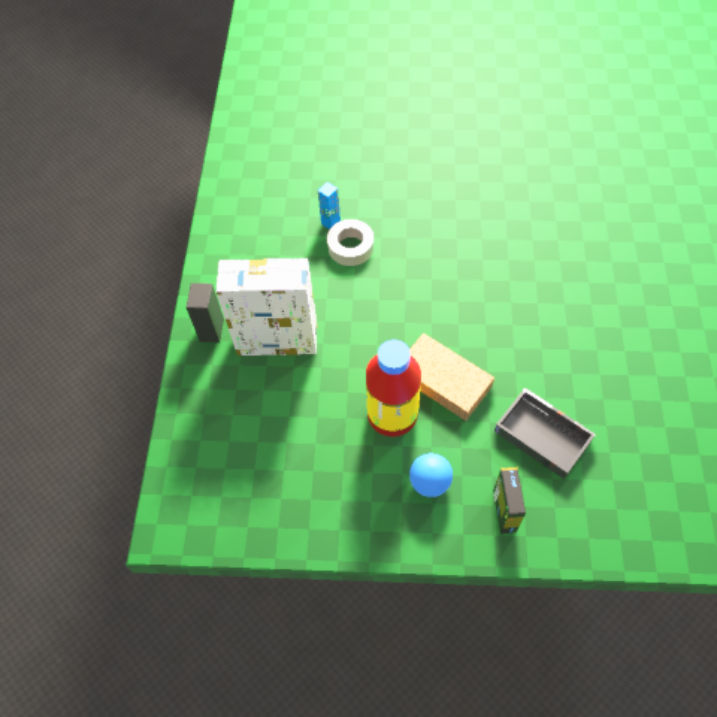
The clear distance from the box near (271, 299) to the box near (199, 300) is 2.0cm.
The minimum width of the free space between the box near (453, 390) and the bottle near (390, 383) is 1.2cm.
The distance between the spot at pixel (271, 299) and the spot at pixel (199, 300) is 9.6cm.
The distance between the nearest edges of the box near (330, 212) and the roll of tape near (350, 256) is 0.8cm.
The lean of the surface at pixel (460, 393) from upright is 90°.
